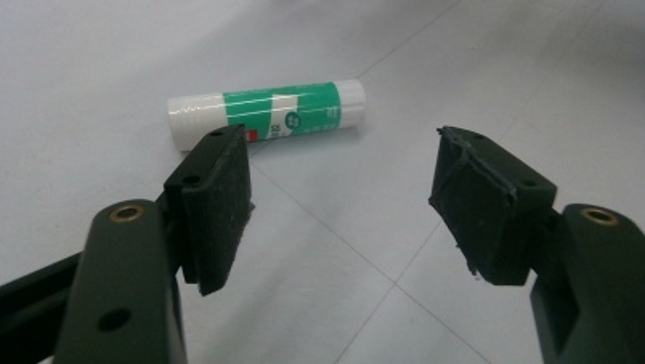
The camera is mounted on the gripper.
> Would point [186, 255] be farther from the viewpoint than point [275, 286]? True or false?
false
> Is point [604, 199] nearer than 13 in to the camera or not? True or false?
true
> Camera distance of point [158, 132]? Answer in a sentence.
Relative to the camera, point [158, 132] sits at a depth of 7.0 in.
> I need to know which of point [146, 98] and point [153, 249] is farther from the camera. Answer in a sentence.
Between point [146, 98] and point [153, 249], the more distant from the lens is point [146, 98].
